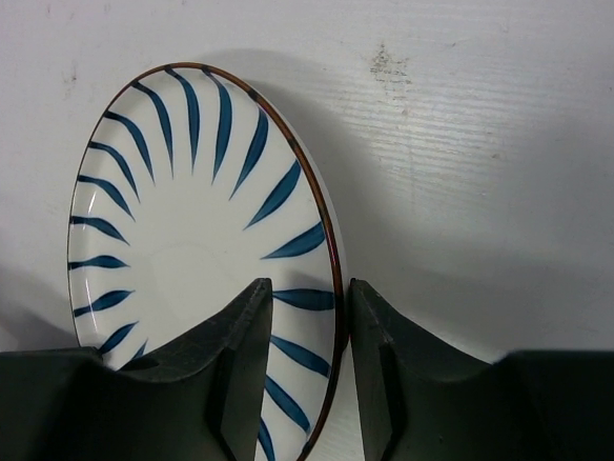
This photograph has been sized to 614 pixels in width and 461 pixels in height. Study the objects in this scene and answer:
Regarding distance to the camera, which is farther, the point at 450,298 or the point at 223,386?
the point at 450,298

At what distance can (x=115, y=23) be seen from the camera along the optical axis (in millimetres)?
228

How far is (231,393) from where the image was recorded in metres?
0.084

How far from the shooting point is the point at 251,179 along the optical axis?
182mm

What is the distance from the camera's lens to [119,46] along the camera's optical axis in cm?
22.9

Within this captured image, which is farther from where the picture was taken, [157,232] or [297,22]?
[157,232]

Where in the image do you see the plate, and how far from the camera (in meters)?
(186,221), 0.208 meters

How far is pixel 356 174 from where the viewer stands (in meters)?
0.181

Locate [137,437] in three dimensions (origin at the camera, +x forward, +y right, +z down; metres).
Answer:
(0.049, -0.020, 0.025)

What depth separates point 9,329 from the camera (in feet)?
1.040

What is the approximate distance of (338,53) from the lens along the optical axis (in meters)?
0.177

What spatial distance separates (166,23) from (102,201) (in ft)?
0.340

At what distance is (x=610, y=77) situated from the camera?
138mm

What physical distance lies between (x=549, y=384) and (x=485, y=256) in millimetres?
141

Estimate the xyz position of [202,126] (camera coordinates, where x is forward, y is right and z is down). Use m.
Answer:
(0.190, -0.048, -0.048)

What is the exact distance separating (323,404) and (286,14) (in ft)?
0.553

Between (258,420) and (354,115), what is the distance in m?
0.124
